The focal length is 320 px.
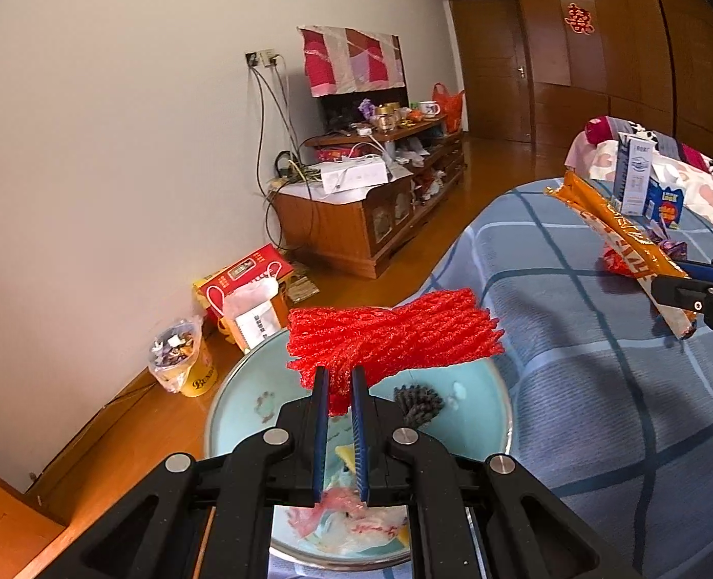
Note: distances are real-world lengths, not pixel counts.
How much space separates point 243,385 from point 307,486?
0.21m

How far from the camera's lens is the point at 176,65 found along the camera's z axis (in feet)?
2.71

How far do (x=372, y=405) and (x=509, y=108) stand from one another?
163.87 inches

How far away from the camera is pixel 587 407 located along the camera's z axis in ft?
0.53

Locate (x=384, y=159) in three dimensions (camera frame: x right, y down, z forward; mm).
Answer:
(129, -570, 1311)

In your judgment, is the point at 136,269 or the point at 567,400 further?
the point at 136,269

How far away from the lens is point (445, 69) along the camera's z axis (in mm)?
2877

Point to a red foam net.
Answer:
(393, 333)

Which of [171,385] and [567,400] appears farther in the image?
[171,385]

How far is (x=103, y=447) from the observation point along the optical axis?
30.49 inches

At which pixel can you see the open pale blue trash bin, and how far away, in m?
(242, 397), 0.250 m

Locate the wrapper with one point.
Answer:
(621, 238)

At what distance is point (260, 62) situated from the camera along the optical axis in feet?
3.64

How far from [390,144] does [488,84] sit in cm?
297.5

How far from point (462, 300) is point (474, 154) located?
3259 millimetres

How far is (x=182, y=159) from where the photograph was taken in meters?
0.99

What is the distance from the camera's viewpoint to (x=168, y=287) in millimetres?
1060

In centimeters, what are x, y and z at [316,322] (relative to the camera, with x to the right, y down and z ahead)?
(-1.7, 1.4, 13.6)

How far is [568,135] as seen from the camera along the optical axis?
8.127 feet

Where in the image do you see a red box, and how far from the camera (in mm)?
(246, 271), 1115 mm

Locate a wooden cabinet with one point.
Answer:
(364, 223)

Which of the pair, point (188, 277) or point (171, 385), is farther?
point (188, 277)
